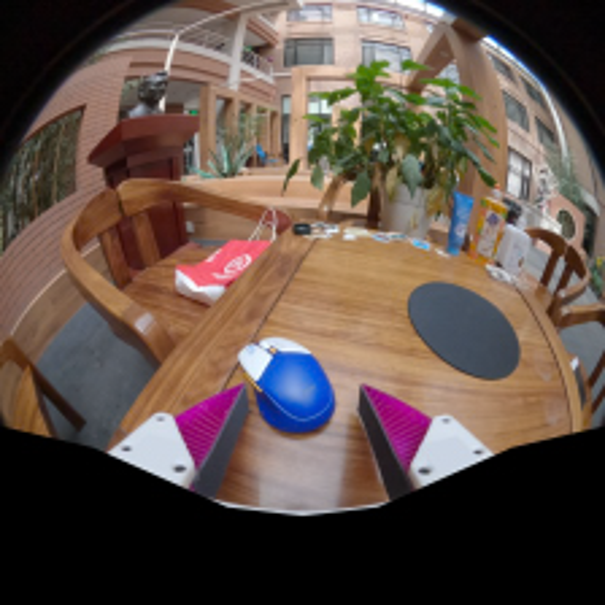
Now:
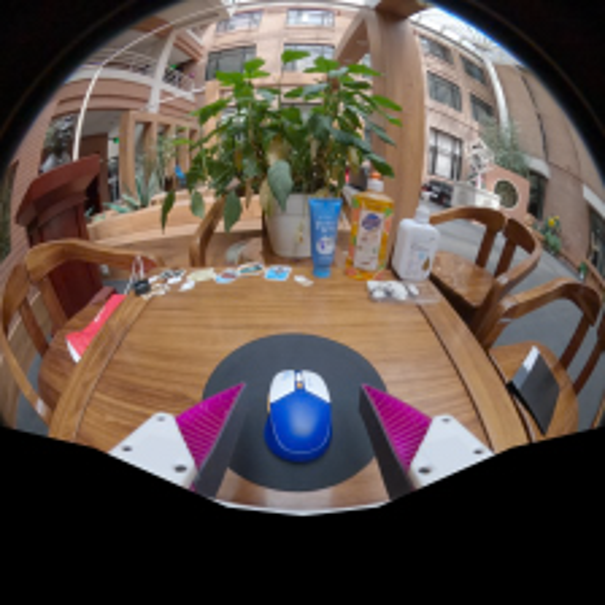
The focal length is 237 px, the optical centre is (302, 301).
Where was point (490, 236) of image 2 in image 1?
[553, 259]
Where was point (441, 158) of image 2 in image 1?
[513, 176]
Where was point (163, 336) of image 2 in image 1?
[348, 267]
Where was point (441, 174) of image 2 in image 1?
[512, 192]
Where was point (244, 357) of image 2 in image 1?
[427, 291]
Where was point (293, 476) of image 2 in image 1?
[483, 367]
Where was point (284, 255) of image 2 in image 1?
hidden
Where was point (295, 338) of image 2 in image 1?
[456, 287]
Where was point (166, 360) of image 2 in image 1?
[362, 284]
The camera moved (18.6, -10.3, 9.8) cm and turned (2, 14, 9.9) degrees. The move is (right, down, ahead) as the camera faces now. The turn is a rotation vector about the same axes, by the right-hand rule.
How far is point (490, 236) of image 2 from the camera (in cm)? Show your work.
Same point in image 1: (553, 259)
Lens distortion: too large to triangulate
Estimated depth ≈ 98.2 cm
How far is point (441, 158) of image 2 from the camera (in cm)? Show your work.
Same point in image 1: (513, 176)
Lens distortion: too large to triangulate
Estimated depth ≈ 488.3 cm
